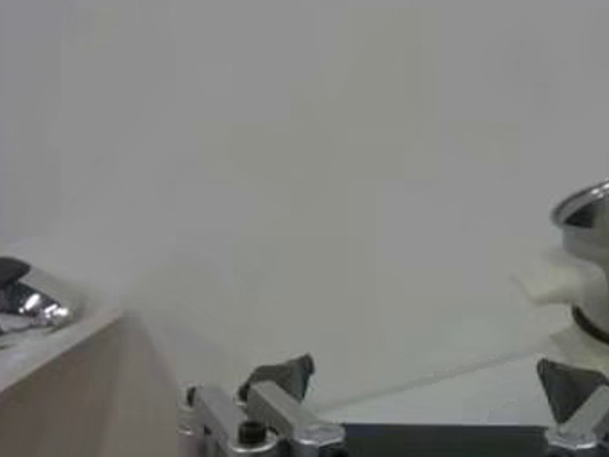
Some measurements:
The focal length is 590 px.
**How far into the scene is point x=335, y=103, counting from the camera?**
699 mm

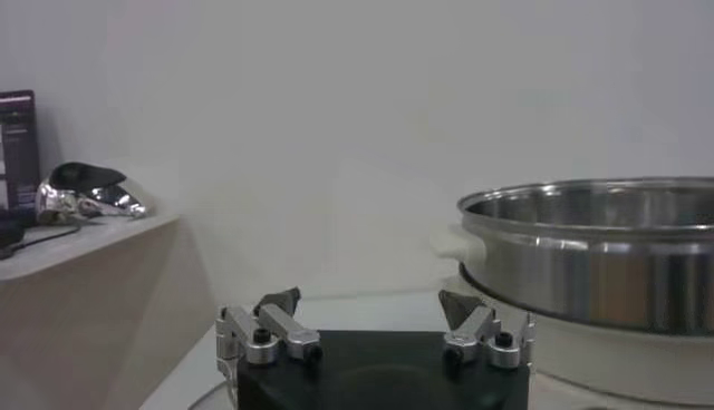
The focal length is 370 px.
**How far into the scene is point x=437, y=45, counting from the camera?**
657 mm

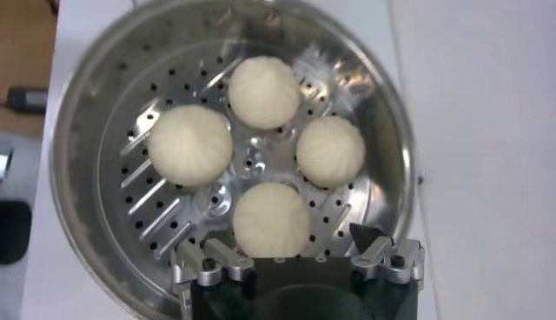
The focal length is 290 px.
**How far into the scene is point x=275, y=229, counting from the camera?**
234 mm

